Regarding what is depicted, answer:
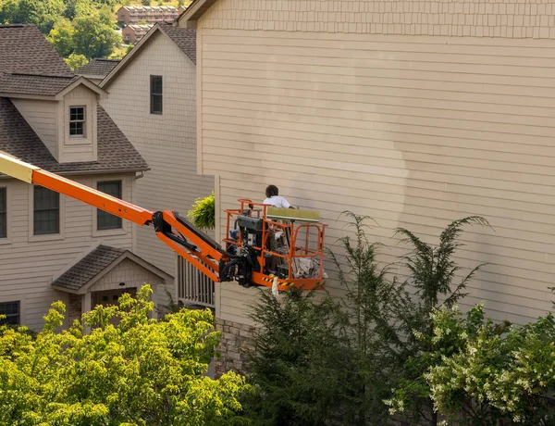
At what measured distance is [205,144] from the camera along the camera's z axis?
28.3 m

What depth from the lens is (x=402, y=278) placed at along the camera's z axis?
24281mm

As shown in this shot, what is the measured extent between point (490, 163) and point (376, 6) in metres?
4.12

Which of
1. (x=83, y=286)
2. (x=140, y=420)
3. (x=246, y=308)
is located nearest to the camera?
(x=140, y=420)

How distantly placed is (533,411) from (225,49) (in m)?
11.4

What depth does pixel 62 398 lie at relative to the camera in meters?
20.9

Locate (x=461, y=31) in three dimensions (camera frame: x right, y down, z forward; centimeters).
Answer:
(333, -328, 2314)

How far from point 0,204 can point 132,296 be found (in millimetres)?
4920

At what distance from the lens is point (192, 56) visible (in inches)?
1766

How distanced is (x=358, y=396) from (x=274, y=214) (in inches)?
157

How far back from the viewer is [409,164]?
79.2ft

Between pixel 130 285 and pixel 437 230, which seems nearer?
pixel 437 230

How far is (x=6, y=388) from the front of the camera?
69.4ft

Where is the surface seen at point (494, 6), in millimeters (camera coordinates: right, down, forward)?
(3845, -3648, 22625)

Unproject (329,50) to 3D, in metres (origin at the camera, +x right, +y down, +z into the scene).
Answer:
(1.05, -3.26, 25.64)

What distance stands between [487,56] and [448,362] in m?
5.83

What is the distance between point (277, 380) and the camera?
24953 mm

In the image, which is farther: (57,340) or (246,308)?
(246,308)

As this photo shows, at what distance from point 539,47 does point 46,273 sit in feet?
65.3

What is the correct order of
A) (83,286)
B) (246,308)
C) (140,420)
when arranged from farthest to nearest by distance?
(83,286) > (246,308) > (140,420)

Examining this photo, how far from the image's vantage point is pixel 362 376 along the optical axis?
893 inches

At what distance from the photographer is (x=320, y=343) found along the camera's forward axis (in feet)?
77.2
